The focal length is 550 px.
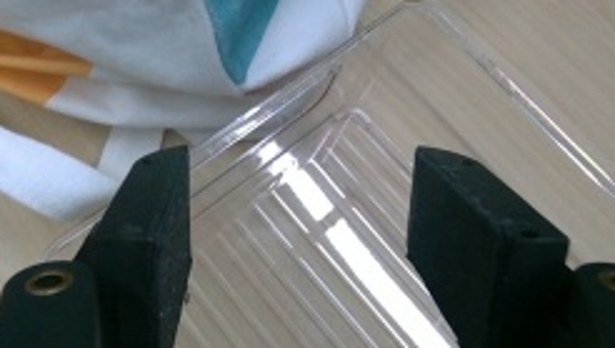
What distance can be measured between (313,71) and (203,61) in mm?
37

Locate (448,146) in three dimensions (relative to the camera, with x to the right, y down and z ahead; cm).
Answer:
(6.7, -1.4, 27.0)

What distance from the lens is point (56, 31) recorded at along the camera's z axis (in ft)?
0.581

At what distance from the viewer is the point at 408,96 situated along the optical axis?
0.276 m

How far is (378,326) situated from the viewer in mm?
229

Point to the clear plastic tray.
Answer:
(526,143)

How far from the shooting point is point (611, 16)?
33.0 cm

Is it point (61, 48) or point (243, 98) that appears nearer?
point (61, 48)

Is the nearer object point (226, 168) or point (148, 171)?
point (148, 171)

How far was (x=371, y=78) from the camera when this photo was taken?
0.275 m

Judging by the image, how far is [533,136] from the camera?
285 mm

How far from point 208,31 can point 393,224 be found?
123 mm

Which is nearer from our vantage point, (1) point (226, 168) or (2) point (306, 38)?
(2) point (306, 38)

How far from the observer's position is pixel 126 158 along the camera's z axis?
22.4 centimetres

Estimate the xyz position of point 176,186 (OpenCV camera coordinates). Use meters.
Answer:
(-0.022, 0.002, 0.087)

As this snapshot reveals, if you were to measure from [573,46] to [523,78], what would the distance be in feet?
0.141

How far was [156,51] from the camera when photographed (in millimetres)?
180
